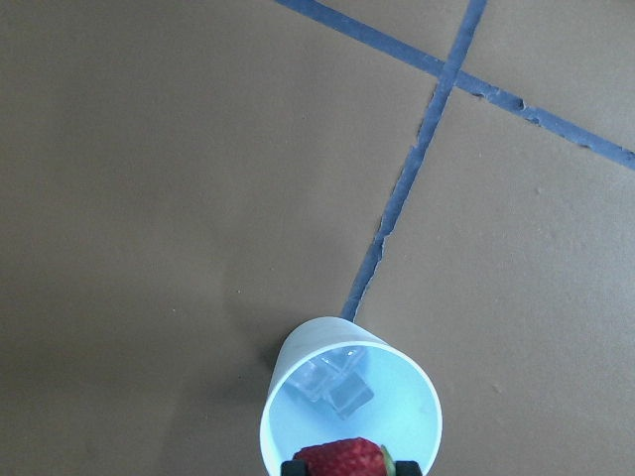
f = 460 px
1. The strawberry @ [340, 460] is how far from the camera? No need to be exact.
15 centimeters
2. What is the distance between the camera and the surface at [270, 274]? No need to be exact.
27 centimeters
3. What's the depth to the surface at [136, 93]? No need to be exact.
25 centimeters
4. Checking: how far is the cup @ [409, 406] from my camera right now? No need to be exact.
22 centimeters
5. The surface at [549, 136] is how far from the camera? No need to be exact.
28 centimeters
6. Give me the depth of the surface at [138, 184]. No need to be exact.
25 centimeters
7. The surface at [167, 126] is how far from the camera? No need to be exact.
25 centimeters
